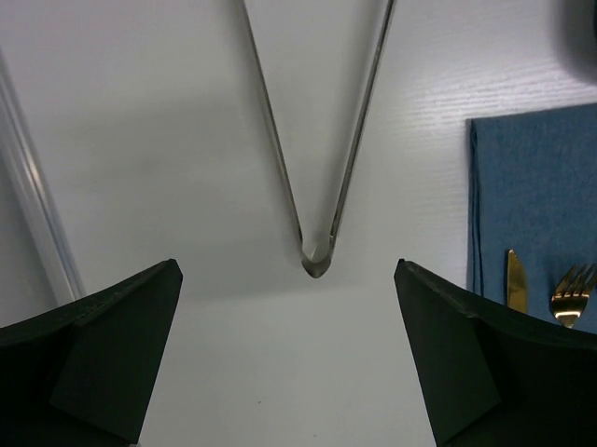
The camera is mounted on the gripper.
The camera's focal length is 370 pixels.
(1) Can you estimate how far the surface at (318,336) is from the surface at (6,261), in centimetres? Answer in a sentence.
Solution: Going straight from the surface at (6,261) to the surface at (318,336) covers 26.7 cm.
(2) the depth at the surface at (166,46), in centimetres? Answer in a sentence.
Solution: From the look of it, the surface at (166,46) is 24.0 cm from the camera.
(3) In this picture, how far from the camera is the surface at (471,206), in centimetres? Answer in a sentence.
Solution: The distance from the camera to the surface at (471,206) is 24.7 cm.
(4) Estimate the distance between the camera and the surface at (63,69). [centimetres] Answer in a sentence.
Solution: Relative to the camera, the surface at (63,69) sits at a depth of 25.3 cm.
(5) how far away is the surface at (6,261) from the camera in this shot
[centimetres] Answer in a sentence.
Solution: Seen from the camera, the surface at (6,261) lies at a depth of 30.3 cm.
